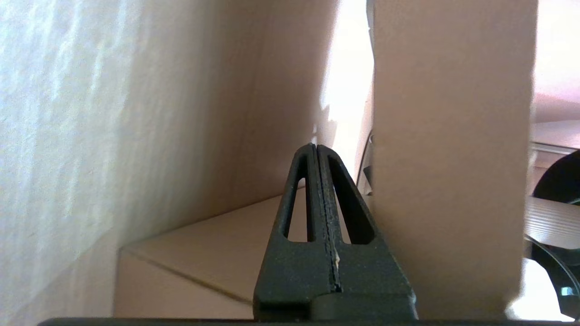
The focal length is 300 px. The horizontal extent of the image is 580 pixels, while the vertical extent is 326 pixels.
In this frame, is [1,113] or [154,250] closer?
[1,113]

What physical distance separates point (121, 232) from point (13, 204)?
0.051m

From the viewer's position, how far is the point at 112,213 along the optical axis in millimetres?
150

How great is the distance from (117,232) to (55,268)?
3.0 centimetres

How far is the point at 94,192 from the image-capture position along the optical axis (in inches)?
5.46

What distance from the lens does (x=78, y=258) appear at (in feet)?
0.454

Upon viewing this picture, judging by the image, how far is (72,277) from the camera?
13.8cm

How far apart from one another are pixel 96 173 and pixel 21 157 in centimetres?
3.0

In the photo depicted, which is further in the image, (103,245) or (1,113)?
(103,245)

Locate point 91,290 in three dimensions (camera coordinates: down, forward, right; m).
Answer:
(0.063, 0.148, -0.101)

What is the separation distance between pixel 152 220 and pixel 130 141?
0.168ft

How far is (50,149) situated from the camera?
0.388ft

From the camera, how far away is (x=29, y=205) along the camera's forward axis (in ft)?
0.383

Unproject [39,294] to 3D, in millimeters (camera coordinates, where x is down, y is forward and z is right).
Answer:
(56, 127, -110)

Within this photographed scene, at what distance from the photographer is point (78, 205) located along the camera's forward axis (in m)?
0.133

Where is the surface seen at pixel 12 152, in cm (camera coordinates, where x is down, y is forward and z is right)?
(-0.5, 10.8, -10.3)

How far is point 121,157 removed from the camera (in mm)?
147

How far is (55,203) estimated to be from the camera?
124mm

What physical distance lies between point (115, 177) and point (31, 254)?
0.147ft

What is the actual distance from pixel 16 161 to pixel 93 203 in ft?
0.121
